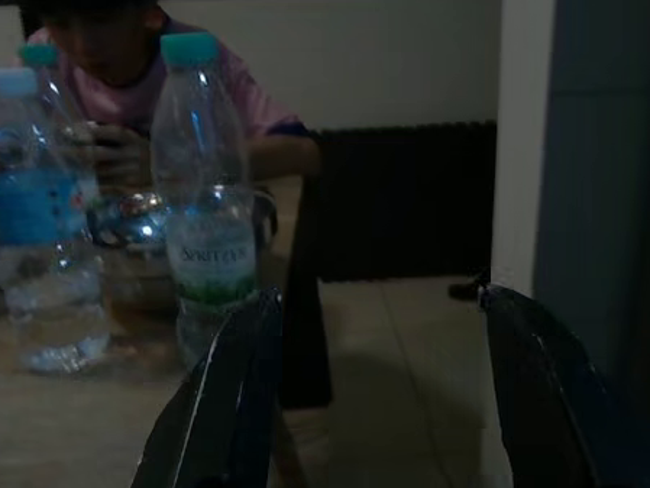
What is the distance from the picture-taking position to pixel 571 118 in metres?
0.649

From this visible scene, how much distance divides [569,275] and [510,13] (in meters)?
0.339

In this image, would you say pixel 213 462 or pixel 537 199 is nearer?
pixel 213 462

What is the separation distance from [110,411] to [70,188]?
0.148m

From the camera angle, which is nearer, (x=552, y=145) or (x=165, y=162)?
(x=165, y=162)

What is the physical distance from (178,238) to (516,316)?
30.9 cm

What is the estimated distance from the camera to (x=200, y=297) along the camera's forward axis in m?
0.388

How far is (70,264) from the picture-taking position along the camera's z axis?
39.4 cm

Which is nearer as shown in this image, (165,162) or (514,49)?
(165,162)

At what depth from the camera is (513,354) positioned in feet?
0.305

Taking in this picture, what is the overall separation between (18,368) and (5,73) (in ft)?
0.698

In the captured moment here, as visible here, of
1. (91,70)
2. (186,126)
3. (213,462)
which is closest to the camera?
(213,462)

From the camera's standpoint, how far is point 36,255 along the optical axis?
0.386m

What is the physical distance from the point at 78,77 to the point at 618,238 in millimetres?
848

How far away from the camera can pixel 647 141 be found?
664 millimetres

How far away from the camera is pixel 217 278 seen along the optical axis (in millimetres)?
384

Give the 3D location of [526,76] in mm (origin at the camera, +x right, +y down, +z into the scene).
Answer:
(247, -207, 707)

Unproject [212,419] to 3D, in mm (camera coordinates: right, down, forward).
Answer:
(-14, 22, 74)

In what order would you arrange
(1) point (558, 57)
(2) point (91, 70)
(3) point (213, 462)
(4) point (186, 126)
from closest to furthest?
1. (3) point (213, 462)
2. (4) point (186, 126)
3. (1) point (558, 57)
4. (2) point (91, 70)

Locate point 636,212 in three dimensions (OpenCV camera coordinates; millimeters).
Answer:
(375, -39, 699)

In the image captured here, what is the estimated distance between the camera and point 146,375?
421 mm

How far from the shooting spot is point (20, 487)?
32.6 cm

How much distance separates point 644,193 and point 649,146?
5.7 cm
